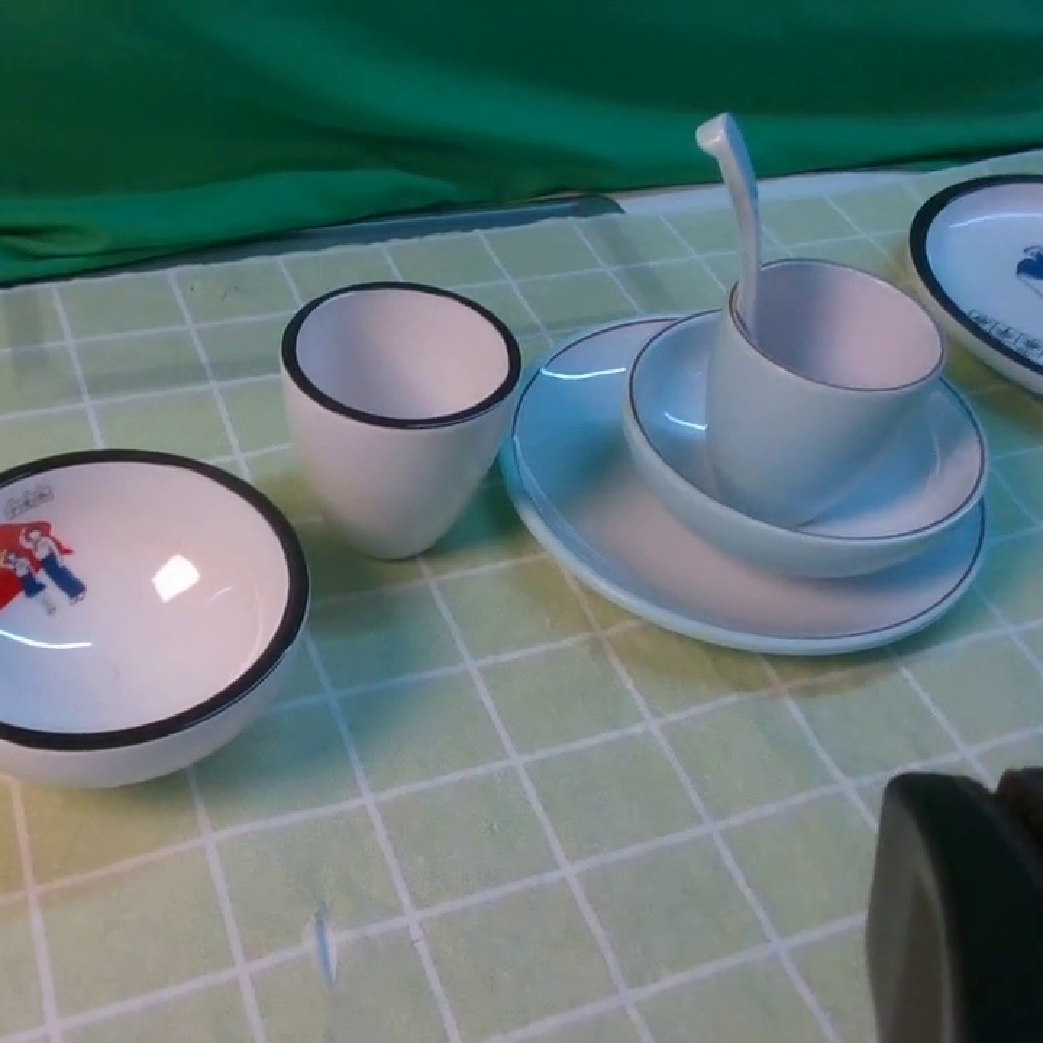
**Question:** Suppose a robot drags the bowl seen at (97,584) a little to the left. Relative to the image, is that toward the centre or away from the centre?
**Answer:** away from the centre

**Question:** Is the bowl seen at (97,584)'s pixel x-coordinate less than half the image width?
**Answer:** yes

